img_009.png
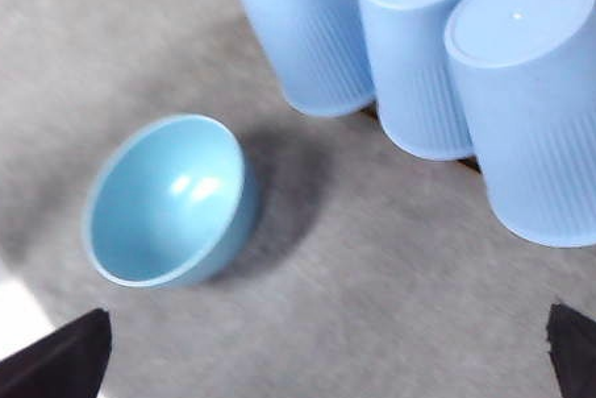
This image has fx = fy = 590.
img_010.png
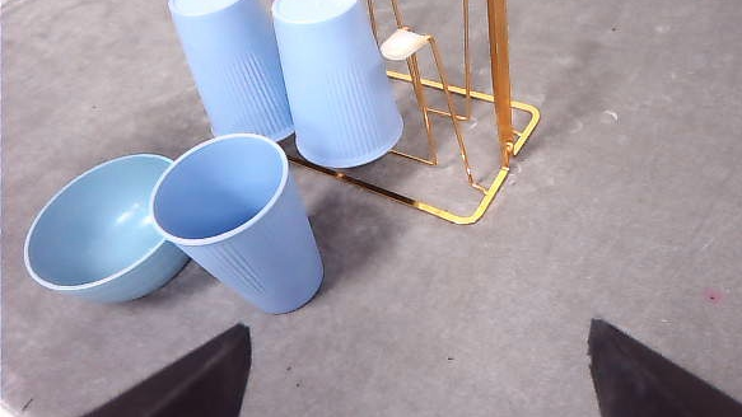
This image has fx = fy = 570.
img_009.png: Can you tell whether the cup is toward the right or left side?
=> right
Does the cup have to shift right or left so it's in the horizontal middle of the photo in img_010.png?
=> right
